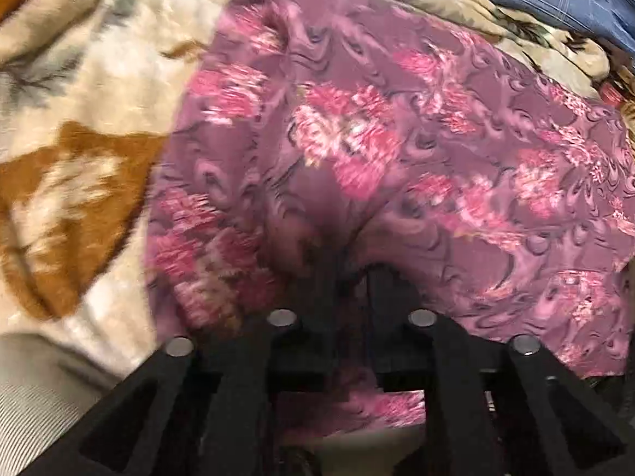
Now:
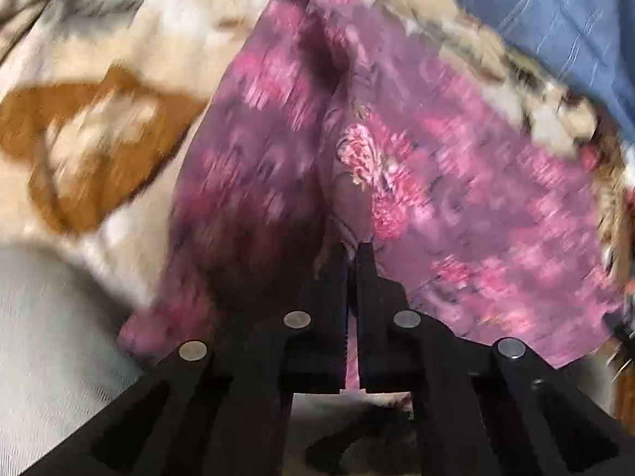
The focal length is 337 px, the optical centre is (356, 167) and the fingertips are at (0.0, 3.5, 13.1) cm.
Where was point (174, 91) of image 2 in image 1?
[131, 134]
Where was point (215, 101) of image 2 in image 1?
[175, 131]
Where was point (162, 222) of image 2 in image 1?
[141, 278]
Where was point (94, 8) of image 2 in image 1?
[42, 73]
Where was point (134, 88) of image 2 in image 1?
[90, 142]
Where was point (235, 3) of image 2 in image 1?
[183, 24]
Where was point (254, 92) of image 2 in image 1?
[219, 110]
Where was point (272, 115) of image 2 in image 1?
[245, 129]
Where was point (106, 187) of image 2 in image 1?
[79, 254]
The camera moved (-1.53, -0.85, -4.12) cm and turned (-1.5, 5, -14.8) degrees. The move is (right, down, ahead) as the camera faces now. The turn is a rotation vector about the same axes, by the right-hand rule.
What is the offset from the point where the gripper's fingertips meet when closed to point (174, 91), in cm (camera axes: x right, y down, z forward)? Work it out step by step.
Match in image 1: (131, 134)
Lens distortion: too large to triangulate
Estimated depth ≈ 18.9 cm
Right of the camera ≈ -11.6 cm
Down from the camera ≈ -4.9 cm
Offset = (right, down, depth) - fingertips = (-11.6, -4.9, 18.9) - (0.0, 3.5, 13.1) = (-11.6, -8.4, 5.8) cm
Between the fingers? no
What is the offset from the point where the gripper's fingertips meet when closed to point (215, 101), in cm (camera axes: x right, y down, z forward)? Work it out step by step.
Match in image 1: (175, 131)
Lens distortion: too large to triangulate
Estimated depth ≈ 19.5 cm
Right of the camera ≈ -8.8 cm
Down from the camera ≈ -4.1 cm
Offset = (right, down, depth) - fingertips = (-8.8, -4.1, 19.5) - (0.0, 3.5, 13.1) = (-8.8, -7.6, 6.4) cm
Between the fingers? no
